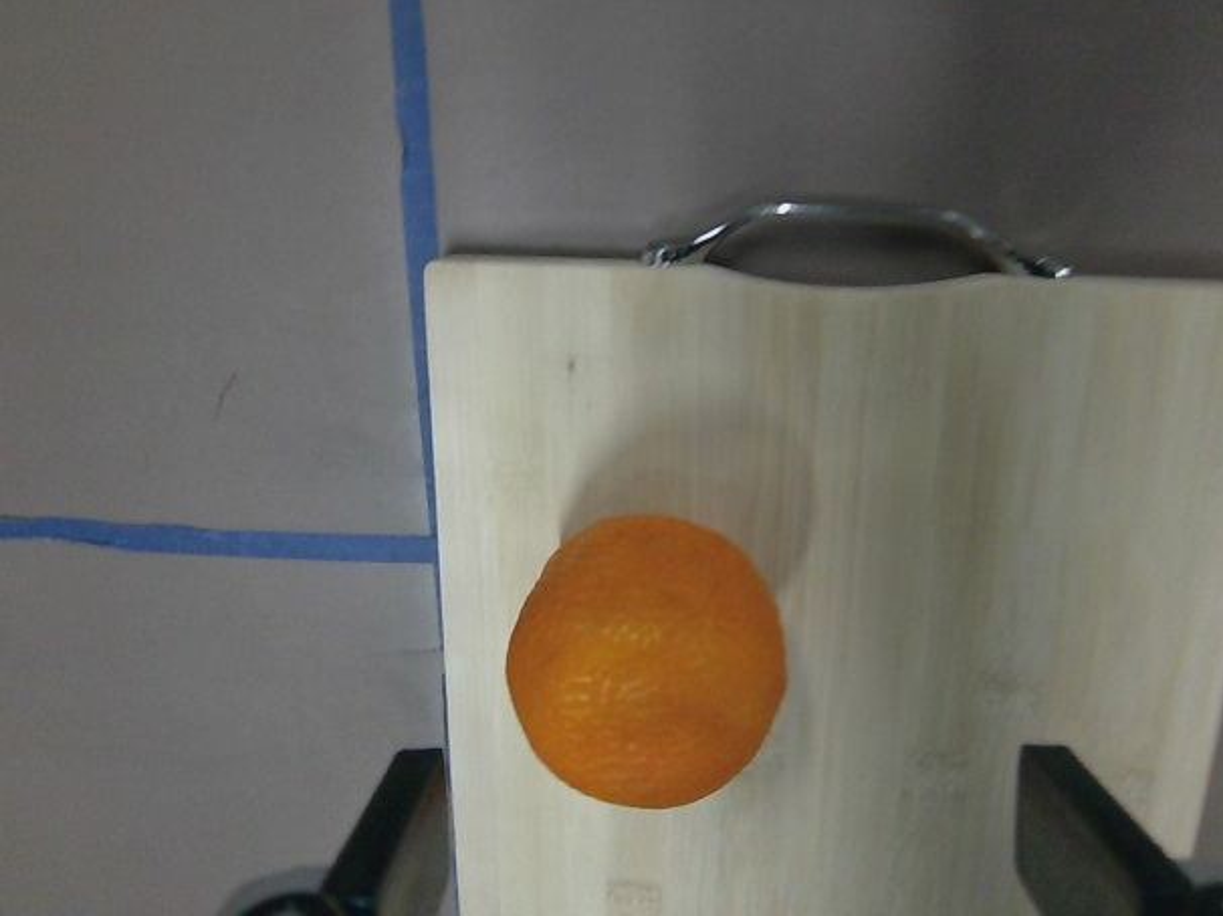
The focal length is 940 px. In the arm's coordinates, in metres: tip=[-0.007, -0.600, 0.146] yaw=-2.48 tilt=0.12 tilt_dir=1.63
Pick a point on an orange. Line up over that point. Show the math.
Orange: at (646, 658)
Going straight down, the gripper lands at: (722, 607)
Offset right in the image ≈ -0.018 m
Offset up in the image ≈ -0.009 m
Image right, in the arm's axes = (cos(yaw), sin(yaw)) = (cos(-2.48), sin(-2.48)) = (-0.789, -0.614)
Image up, in the arm's axes = (-sin(yaw), cos(yaw)) = (0.614, -0.789)
Move = offset right * image right + offset up * image up = -0.018 * (-0.789, -0.614) + (-0.009) * (0.614, -0.789) = (0.009, 0.018) m
Goal = tip + move = (-0.007, -0.600) + (0.009, 0.018) = (0.002, -0.582) m
Distance to move = sqrt(0.009^2 + 0.018^2) = 0.02012 m
Already lined up (within 0.02 m)? 0.02012 >= 0.02, so no
